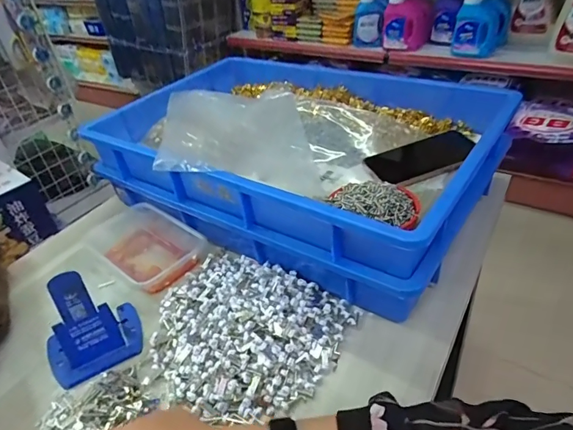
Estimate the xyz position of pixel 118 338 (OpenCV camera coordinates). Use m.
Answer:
(-0.192, 0.141, 0.493)

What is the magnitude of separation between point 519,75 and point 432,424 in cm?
123.8

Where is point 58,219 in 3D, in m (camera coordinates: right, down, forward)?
(-0.831, 0.017, 1.572)

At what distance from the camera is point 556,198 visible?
138.7 cm

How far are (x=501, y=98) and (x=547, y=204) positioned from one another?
3.306 ft

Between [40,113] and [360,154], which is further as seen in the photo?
[40,113]

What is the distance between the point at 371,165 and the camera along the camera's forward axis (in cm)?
60.9

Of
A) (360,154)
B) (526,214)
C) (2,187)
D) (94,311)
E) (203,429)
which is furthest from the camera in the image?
(526,214)

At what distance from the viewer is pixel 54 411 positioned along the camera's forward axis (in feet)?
1.435

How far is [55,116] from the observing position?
5.416 ft

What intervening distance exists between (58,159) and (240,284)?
1537 millimetres

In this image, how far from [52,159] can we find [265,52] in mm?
1107

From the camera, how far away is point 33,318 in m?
0.534

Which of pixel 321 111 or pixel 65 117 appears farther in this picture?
pixel 65 117

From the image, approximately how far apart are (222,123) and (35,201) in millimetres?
985

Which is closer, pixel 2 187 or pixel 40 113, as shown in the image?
pixel 2 187

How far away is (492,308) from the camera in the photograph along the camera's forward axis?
127.0 cm

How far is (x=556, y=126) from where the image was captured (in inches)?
51.23

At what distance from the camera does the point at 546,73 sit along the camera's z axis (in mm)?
1222

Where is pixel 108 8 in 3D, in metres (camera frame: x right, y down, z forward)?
(-0.921, -1.066, 2.231)

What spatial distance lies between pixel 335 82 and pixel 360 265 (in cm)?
39.7

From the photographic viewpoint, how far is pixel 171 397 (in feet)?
1.417

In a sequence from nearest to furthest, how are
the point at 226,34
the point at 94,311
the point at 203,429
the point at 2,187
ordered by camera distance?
the point at 203,429, the point at 94,311, the point at 2,187, the point at 226,34
